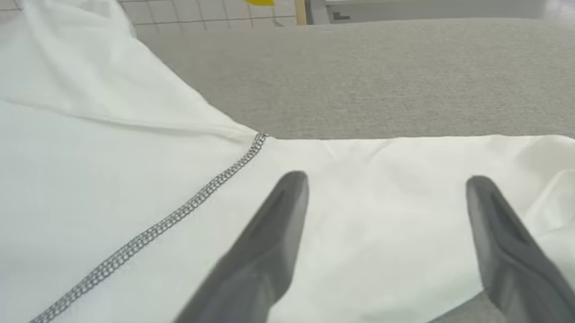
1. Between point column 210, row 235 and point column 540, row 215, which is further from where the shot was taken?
point column 210, row 235
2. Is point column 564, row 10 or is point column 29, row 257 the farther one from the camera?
point column 564, row 10
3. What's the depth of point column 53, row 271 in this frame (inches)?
9.0
